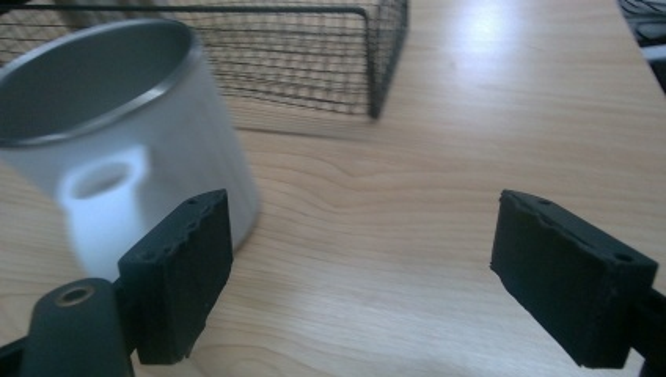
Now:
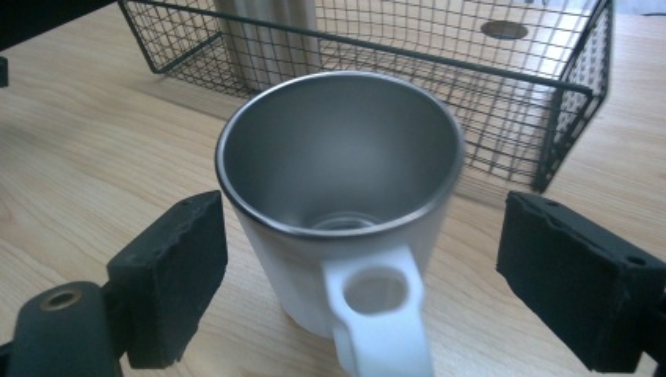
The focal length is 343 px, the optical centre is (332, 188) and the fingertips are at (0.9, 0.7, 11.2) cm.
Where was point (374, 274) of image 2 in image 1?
[109, 172]
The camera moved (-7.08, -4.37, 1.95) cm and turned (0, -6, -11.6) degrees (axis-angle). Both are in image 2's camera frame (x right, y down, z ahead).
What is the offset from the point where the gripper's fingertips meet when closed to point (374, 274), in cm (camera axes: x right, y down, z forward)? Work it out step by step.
Same point in image 1: (109, 172)
Lens distortion: small
Without the rotation = (109, 172) rotated by (0, 6, 11.6) degrees = (164, 134)
Parallax in x = 164 - 374 = -210 px
Pixels from centre = 164 - 332 = -168 px
Depth = (focal length · move right - pixels from centre · move ahead) / parallax = (343 · (-7.08) - (-168) · 1.95) / (-210) = (-2428.44 - (-327.6)) / (-210) = -2100.84 / (-210) = 10.0 cm
Right of the camera = (x - centre x) · depth / focal length = (374 - 332) · 10.0 / 343 = 1.2 cm
Down from the camera = (y - centre y) · depth / focal length = (274 - 188) · 10.0 / 343 = 2.5 cm
Offset = (right, down, depth) - fingertips = (1.2, 2.5, 10.0) - (0.9, 0.7, 11.2) = (0.3, 1.8, -1.2) cm
Between the fingers? maybe
